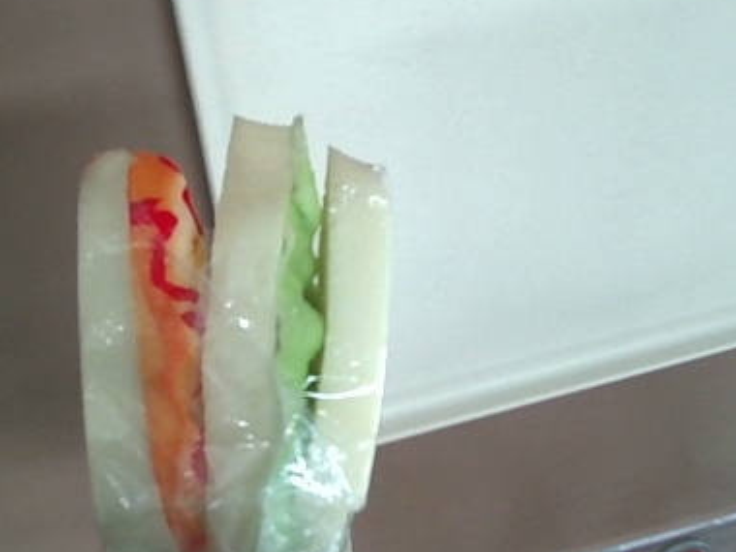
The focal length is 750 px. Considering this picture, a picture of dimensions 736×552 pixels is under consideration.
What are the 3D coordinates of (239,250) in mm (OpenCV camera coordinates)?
(-21, -4, 123)

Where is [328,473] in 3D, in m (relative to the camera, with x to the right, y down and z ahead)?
(-0.006, 0.031, 0.116)

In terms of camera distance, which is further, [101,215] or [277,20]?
[277,20]

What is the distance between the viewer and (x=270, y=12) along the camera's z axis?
26.5 cm

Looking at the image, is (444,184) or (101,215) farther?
(444,184)

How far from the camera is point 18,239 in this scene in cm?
27.6

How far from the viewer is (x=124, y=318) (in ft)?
0.378

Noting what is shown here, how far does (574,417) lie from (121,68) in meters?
0.297

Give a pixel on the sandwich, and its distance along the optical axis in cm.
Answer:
(239, 341), 11.6 cm

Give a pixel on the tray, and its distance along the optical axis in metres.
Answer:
(560,70), 0.317 metres

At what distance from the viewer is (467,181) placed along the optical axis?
32.7cm

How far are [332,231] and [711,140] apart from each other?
29.0 cm

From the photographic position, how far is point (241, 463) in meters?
0.110

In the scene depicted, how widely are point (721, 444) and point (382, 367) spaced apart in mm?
421

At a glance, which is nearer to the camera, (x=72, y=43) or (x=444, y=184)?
(x=72, y=43)

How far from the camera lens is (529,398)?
1.302 ft

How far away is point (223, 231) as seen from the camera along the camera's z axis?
126 millimetres

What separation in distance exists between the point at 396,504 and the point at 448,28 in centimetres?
24.9

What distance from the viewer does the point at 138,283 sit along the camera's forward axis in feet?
0.383
